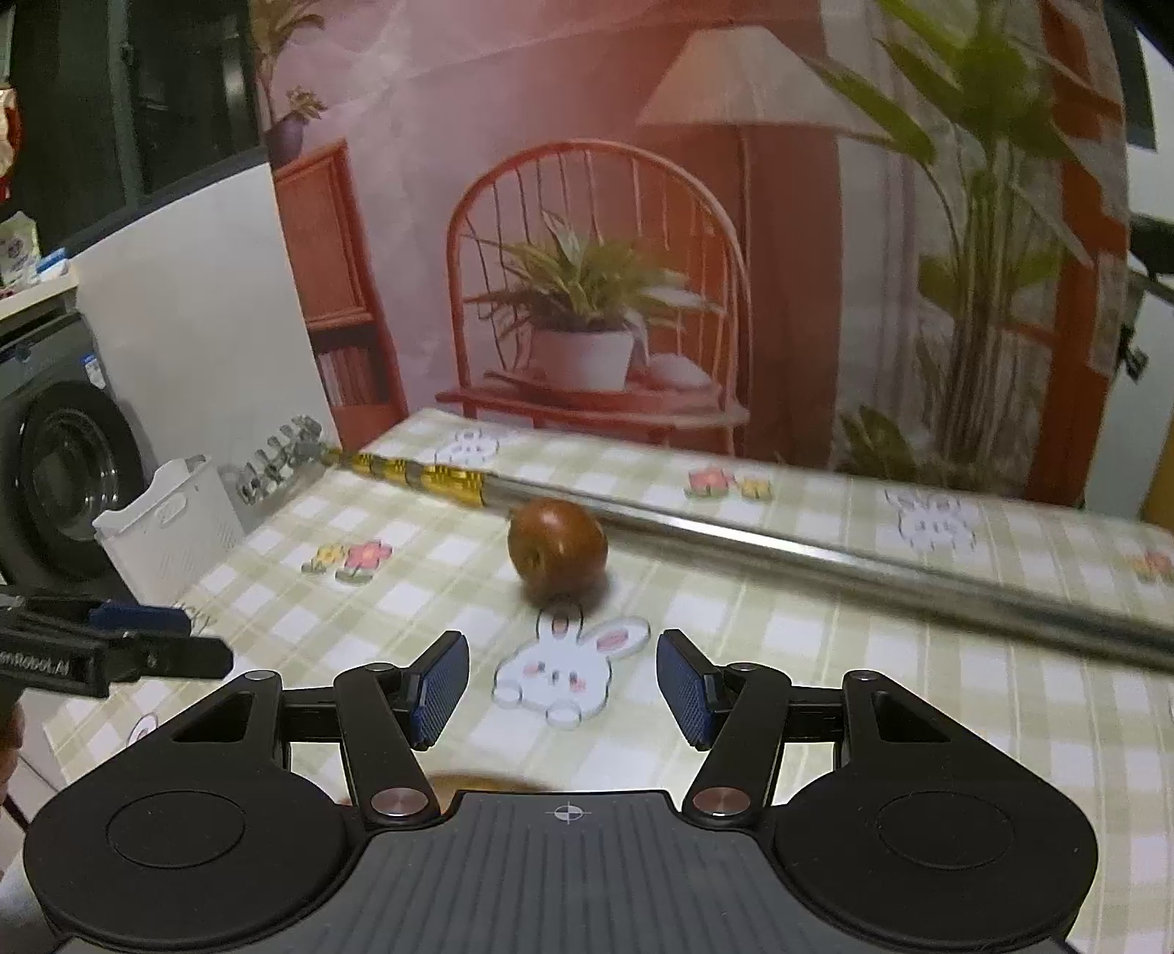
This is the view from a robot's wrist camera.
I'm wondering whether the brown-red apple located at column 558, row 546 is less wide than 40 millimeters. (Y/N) N
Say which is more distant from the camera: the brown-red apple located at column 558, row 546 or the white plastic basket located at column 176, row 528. the white plastic basket
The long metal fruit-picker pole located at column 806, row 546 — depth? approx. 39.1 centimeters
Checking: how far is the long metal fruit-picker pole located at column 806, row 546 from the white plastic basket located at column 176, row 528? approx. 140.1 centimeters
